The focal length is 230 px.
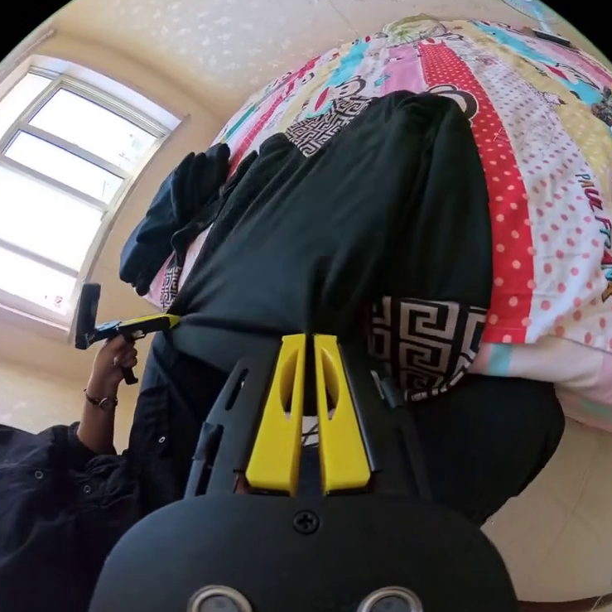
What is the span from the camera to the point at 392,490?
0.047 meters

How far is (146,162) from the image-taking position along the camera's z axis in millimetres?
1304

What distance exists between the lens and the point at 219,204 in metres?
0.542

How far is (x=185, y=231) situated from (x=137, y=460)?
537 millimetres

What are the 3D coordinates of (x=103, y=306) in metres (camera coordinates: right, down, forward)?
(-1.324, -0.056, 1.180)

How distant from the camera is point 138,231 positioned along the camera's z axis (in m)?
0.634

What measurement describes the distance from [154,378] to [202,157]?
2.290 ft

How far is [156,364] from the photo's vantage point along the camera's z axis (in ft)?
1.525

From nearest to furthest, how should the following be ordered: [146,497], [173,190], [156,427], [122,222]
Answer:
1. [146,497]
2. [156,427]
3. [173,190]
4. [122,222]

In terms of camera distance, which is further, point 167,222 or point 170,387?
point 167,222

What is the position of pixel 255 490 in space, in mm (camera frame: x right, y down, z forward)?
(-14, 51, 51)

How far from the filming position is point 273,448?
0.061 m

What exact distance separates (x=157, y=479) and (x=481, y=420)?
449 millimetres

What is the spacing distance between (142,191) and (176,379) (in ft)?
5.173

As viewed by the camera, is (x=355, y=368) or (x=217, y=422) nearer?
(x=217, y=422)

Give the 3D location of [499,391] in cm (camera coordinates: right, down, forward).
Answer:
(16.6, 6.5, 14.6)

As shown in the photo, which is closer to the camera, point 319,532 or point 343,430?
point 319,532

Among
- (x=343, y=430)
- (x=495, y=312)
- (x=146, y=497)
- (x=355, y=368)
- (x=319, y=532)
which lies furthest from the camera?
(x=146, y=497)

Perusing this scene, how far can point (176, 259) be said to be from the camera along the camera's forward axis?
1.823 feet

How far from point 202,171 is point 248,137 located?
0.269 m

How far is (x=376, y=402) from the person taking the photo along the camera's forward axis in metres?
0.076

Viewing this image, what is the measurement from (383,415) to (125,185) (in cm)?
211.3

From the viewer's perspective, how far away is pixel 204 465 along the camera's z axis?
55 mm
